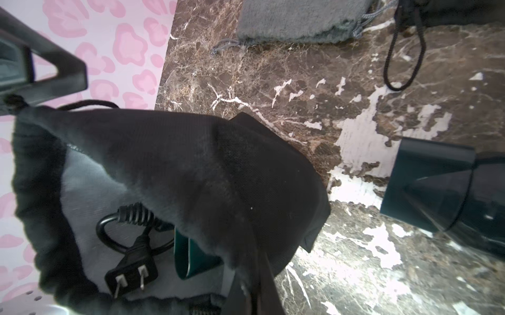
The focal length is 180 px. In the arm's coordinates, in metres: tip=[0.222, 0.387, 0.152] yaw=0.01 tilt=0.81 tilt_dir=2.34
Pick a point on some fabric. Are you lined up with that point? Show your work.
Fabric: pixel (293, 21)
Spot straight below the gripper: (318, 216)
Error right in the picture: about -0.027 m
Error up in the picture: about 0.233 m
Picture right, in the arm's axes = (cos(yaw), sin(yaw)) = (cos(0.01), sin(0.01)) = (1.000, 0.010)
Picture up, in the arm's axes = (-sin(yaw), cos(yaw)) = (-0.010, 1.000)
Move = error right * picture right + error up * picture up = -0.027 * (1.000, 0.010) + 0.233 * (-0.010, 1.000) = (-0.029, 0.233) m
Target = tip + move = (0.222, 0.387) + (-0.029, 0.233) = (0.193, 0.620) m
Distance to move = sqrt((-0.029)^2 + 0.233^2) = 0.235 m
Lined up (within 0.02 m)? 0.235 >= 0.02, so no
